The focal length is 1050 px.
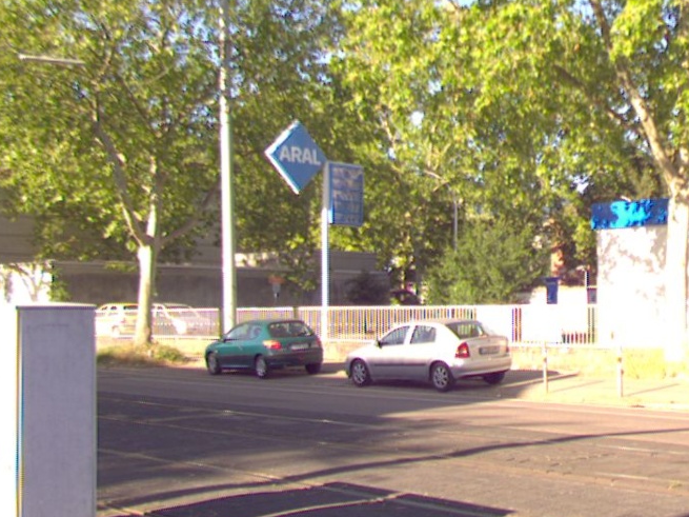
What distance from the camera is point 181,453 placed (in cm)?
1075

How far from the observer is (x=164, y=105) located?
116 feet

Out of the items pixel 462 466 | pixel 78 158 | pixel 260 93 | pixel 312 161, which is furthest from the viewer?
pixel 78 158

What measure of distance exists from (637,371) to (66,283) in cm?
3276

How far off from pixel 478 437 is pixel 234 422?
358 centimetres

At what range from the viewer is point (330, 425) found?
1313 cm

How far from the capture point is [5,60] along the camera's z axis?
3542cm

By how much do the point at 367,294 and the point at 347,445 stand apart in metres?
44.4

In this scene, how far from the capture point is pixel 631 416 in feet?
49.2

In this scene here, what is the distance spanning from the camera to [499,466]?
912 cm

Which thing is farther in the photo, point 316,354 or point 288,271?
point 288,271

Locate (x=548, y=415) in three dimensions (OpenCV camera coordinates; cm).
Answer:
(301, 225, 1513)

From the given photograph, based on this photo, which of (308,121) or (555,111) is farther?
(308,121)

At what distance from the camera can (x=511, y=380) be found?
22764 mm

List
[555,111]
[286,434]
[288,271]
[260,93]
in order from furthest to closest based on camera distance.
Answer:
1. [288,271]
2. [260,93]
3. [555,111]
4. [286,434]

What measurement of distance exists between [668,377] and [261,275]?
1417 inches

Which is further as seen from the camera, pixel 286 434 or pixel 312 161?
pixel 312 161

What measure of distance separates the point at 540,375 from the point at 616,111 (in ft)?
21.7

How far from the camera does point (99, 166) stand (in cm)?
3900

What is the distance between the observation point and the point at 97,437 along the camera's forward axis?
205 inches

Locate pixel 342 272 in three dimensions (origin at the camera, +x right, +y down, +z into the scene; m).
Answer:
(0.10, 0.73, 58.50)

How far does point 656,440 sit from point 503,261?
882 inches

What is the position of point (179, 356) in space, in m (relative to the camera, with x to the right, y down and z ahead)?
(-4.81, 2.90, 33.01)
